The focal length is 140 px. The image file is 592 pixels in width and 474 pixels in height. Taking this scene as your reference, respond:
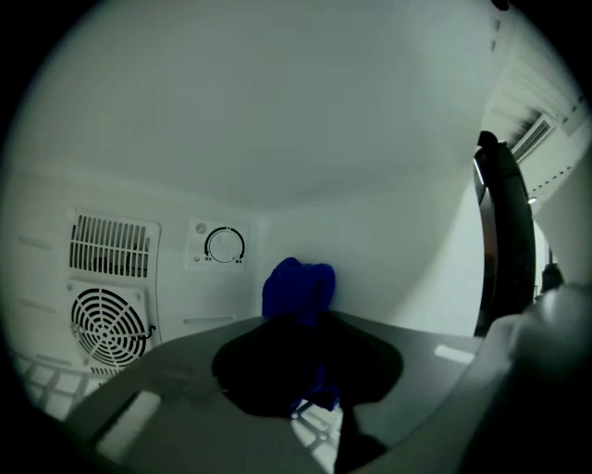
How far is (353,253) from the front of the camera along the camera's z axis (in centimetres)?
9.8

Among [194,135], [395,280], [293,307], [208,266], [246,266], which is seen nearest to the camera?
[194,135]

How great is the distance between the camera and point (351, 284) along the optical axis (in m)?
0.10

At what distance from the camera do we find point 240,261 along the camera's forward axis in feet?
0.51

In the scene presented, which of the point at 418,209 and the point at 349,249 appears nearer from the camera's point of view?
the point at 418,209

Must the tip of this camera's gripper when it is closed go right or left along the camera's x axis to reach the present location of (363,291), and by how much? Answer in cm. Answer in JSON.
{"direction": "right", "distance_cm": 3.5}

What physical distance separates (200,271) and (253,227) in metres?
0.08

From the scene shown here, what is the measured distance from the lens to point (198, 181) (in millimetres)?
97

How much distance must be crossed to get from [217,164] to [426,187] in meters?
0.14

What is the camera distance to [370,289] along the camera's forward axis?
86 millimetres

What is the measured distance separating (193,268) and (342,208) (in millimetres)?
152

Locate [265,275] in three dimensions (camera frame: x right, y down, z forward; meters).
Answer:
(-0.045, 0.042, 0.166)

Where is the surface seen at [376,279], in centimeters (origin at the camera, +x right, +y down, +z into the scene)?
(4.9, 2.5, 8.4)

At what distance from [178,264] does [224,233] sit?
5.7 centimetres

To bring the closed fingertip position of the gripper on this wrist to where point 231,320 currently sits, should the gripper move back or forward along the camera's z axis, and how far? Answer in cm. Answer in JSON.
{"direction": "forward", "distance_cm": 3.0}

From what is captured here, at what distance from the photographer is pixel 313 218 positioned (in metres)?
0.13

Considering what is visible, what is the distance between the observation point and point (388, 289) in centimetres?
7.8

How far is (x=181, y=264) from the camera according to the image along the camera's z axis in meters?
0.11

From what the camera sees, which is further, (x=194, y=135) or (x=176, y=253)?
(x=176, y=253)

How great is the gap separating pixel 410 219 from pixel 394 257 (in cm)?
2.6

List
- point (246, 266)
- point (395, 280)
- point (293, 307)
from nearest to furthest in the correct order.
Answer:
point (395, 280)
point (293, 307)
point (246, 266)

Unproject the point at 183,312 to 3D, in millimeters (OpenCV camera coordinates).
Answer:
(-118, 72, 106)

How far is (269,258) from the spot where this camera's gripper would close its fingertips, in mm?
80

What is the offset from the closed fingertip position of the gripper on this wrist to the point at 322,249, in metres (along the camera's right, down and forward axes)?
(0.010, -0.046, 0.007)

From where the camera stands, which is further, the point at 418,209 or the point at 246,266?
the point at 246,266

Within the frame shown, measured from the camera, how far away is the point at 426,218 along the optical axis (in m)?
0.07

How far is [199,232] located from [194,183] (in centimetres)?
5.1
